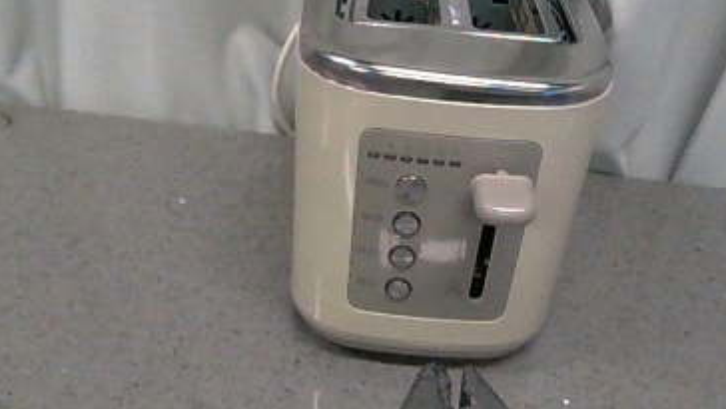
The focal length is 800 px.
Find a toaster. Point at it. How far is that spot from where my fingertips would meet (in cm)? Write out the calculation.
Where the fingertips would meet: pixel (445, 391), depth ≈ 10.2 cm
Toaster: pixel (447, 70), depth ≈ 34.8 cm
Ahead = object depth − fingertip depth = 34.8 − 10.2 = 24.6 cm
Right of the fingertips ≈ 2.6 cm
Down from the fingertips ≈ -9.5 cm
Straight-line distance = √(ahead² + right² + down²) = √(24.6² + 2.6² + (-9.5)²) = 26.5 cm
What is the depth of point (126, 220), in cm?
55.6
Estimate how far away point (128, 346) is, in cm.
45.6
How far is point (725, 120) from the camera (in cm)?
60.6
